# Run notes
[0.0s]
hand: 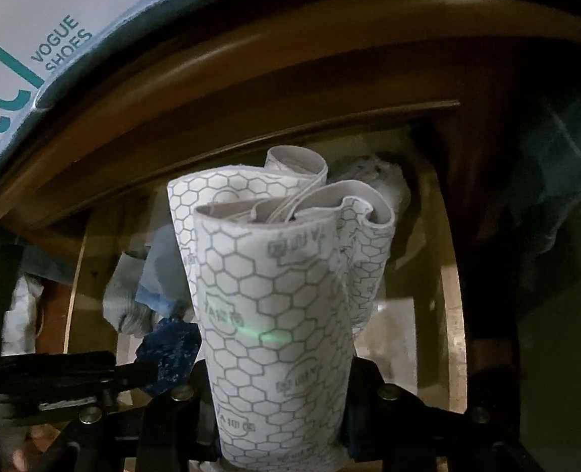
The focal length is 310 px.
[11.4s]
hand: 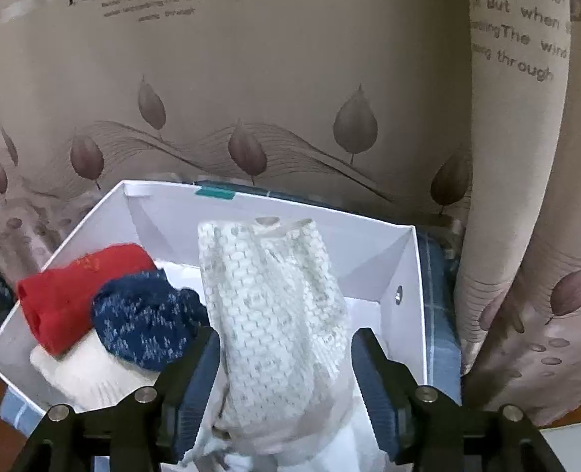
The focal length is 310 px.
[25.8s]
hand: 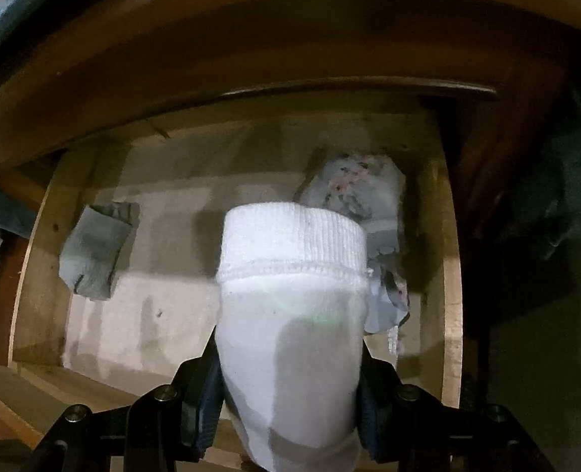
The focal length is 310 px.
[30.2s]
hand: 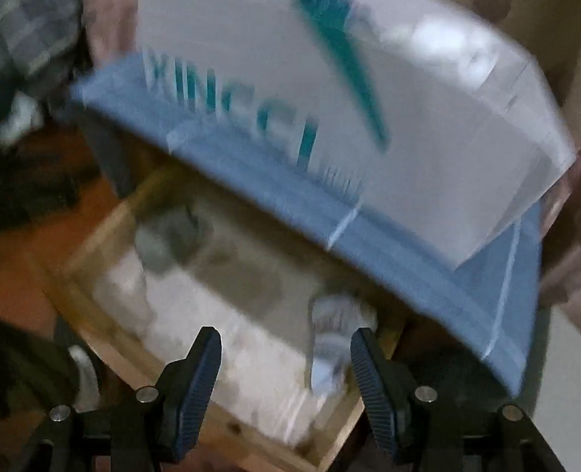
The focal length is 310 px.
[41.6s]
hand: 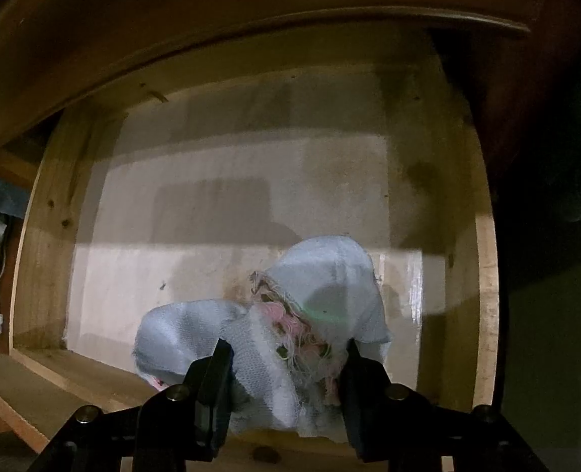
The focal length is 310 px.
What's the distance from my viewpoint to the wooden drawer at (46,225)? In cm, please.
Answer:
Roughly 23.4 centimetres.
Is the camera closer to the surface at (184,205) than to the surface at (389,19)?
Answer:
No.
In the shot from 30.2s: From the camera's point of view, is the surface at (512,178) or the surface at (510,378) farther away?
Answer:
The surface at (510,378).
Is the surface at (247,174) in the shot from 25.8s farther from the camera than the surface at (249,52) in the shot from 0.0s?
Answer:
Yes.
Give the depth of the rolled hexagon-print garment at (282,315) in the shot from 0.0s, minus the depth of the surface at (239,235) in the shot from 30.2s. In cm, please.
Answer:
-35.8 centimetres.
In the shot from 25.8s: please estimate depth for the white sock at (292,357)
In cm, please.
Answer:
Roughly 8.4 centimetres.
